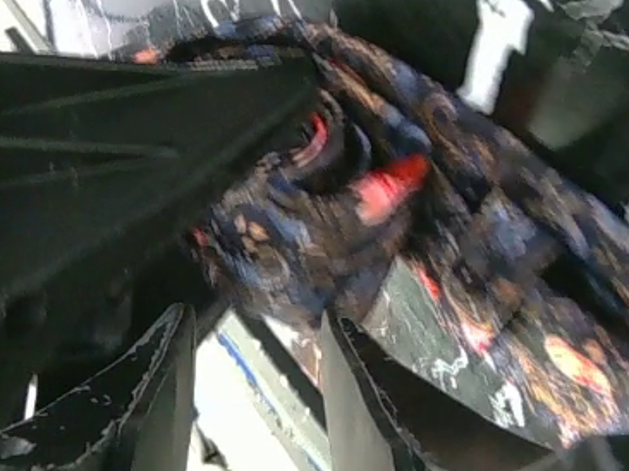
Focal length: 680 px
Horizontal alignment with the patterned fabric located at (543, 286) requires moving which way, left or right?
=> Right.
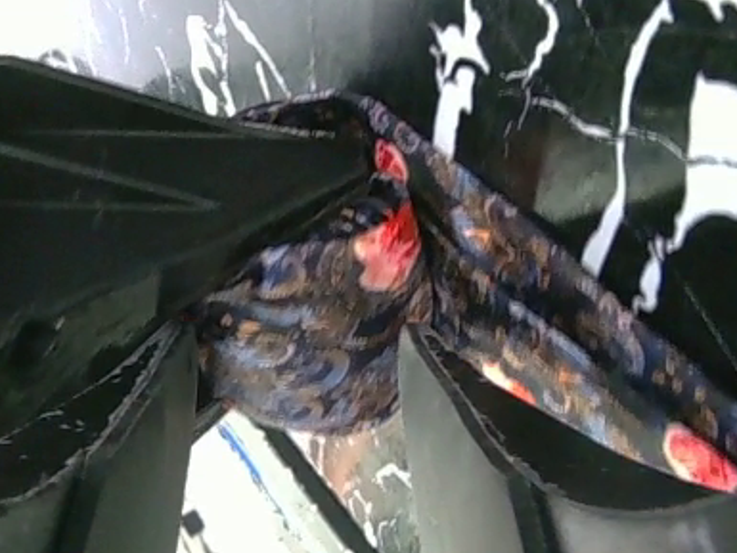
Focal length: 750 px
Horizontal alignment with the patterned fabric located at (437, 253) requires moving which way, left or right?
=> Right.
